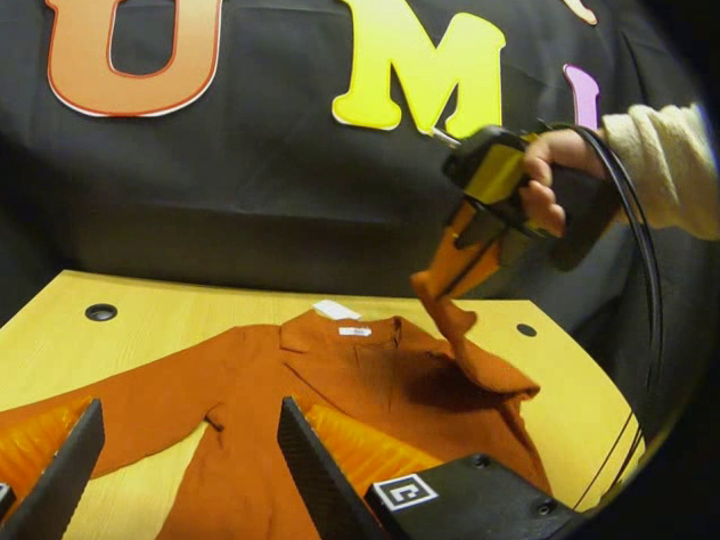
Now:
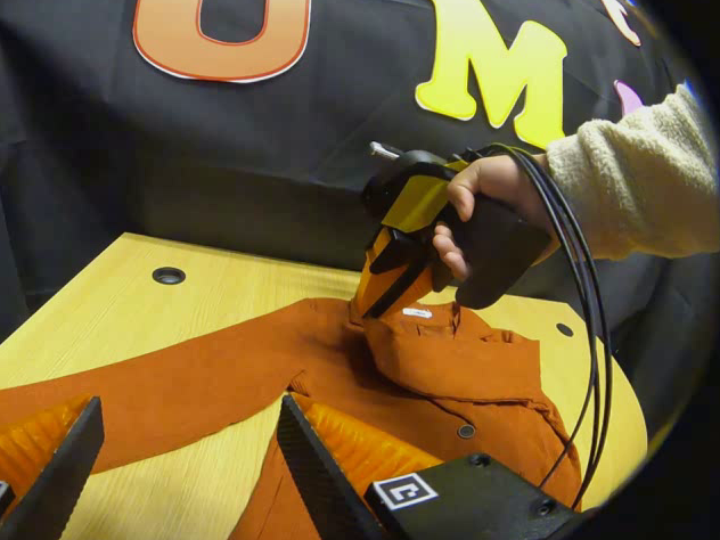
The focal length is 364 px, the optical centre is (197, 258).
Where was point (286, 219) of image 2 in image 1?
[213, 247]
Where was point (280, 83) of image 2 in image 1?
[193, 112]
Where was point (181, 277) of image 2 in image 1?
[113, 313]
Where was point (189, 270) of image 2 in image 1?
[121, 305]
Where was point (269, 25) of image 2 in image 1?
[178, 52]
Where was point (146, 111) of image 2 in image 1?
[65, 151]
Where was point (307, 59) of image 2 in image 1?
[218, 84]
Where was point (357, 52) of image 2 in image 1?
[269, 71]
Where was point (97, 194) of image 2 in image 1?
[31, 235]
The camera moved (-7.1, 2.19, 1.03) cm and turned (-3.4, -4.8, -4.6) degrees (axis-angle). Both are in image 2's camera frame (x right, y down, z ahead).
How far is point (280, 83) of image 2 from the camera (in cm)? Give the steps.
In image 1: (193, 112)
Lens distortion: too large to triangulate
Depth by eye ~ 48.5 cm
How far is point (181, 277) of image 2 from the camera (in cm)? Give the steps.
In image 1: (113, 313)
Lens distortion: too large to triangulate
Depth by eye ~ 59.5 cm
